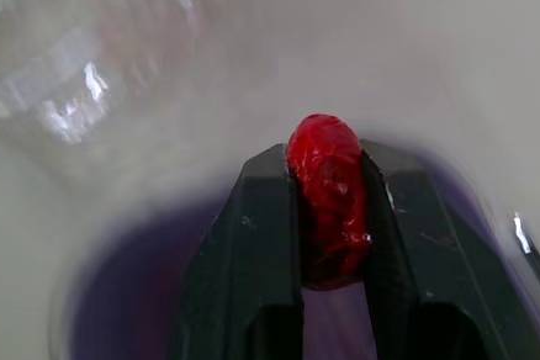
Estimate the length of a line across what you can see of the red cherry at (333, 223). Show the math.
Real size ≈ 3.0 cm
Edges: (318, 113), (342, 285)
Size in pixels = sqrt((342 - 318)^2 + (285 - 113)^2) = 174 px
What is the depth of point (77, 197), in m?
0.251
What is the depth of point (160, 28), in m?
0.288
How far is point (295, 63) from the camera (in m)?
0.272
